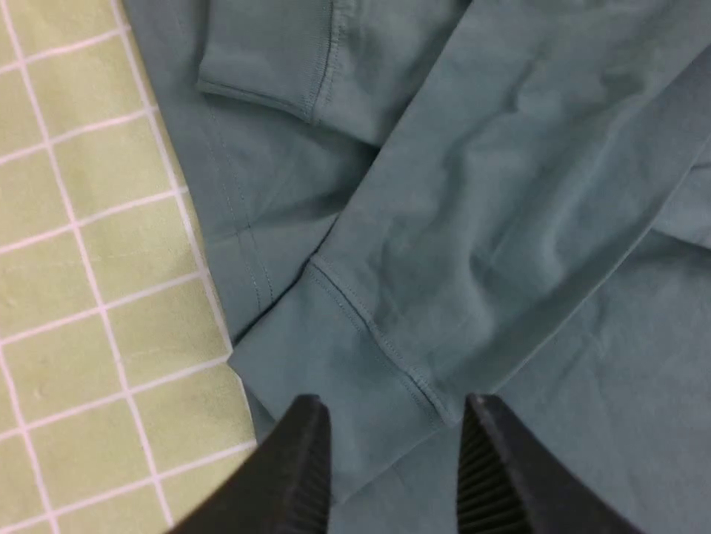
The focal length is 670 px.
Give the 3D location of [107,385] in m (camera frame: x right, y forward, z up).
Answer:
(-0.108, 0.298, -0.052)

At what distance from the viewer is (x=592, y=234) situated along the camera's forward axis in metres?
0.295

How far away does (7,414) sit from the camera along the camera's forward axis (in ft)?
0.979

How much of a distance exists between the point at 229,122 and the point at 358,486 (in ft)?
0.561

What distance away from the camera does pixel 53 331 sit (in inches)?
11.85

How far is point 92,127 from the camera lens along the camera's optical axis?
30.9 centimetres

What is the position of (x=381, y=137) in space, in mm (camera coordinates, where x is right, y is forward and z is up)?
(12, 302, 58)

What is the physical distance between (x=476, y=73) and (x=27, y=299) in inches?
8.68

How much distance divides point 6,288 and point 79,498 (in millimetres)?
98

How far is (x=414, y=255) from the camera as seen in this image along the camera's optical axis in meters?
0.297

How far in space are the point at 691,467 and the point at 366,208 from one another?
0.181m

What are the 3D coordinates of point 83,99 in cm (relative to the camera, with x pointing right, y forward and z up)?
(-12.3, 31.1, 7.6)

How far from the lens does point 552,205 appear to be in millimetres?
297

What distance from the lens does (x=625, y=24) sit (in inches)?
11.37

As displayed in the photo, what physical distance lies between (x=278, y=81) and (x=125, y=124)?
0.072 m

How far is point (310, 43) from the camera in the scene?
1.006 ft

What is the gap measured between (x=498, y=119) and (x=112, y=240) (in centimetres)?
17.7

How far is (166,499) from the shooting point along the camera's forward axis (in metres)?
0.292
